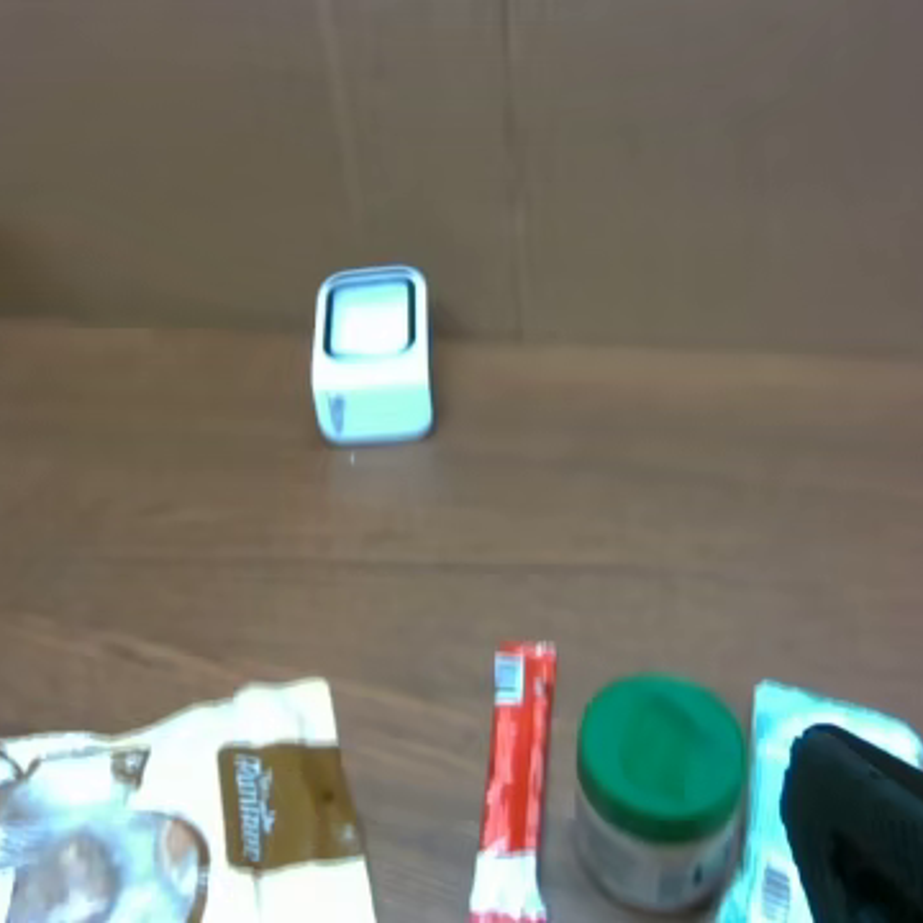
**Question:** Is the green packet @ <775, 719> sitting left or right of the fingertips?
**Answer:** The green packet @ <775, 719> is positioned to the gripper's right.

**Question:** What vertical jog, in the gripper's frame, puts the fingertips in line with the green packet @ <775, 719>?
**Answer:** In the end effector's frame, the vertical correction needed to align with the green packet @ <775, 719> is 21.5 cm down.

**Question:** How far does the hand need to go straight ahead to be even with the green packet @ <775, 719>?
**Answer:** Along the tool axis, the green packet @ <775, 719> sits beyond the tool tip by 24.7 cm.

